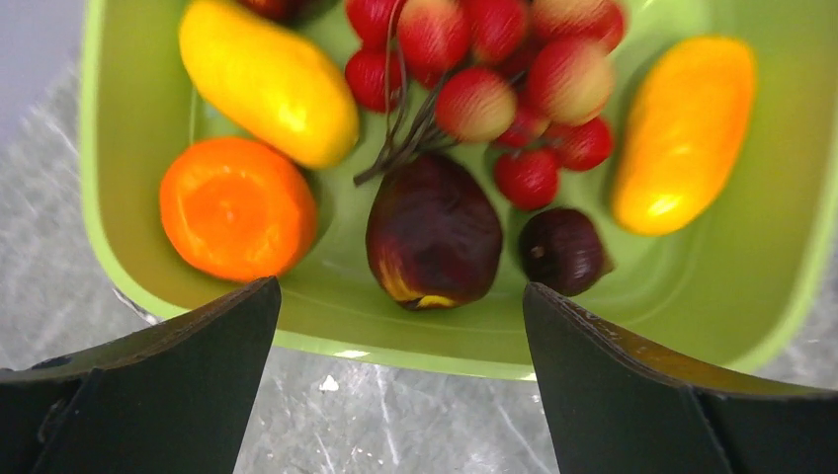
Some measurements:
### Is the red fruit at (475, 99) left or right of the robot hand? Answer in JSON.
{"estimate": "right"}

### What forward distance along the gripper's axis separates the fingertips from the red fruit at (475, 99)? Give it in centimeters. Answer in JSON.
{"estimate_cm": 9.6}

### Would you need to slide right to line up with the dark maroon fruit at (565, 261)? Answer in JSON.
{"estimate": true}

### For alignment with the lime green tray at (711, 286), would you move the gripper left or right? Answer in JSON.
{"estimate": "right"}

### please estimate depth for the lime green tray at (711, 286)
Give it in centimeters. Answer in JSON.
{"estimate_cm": 24.1}

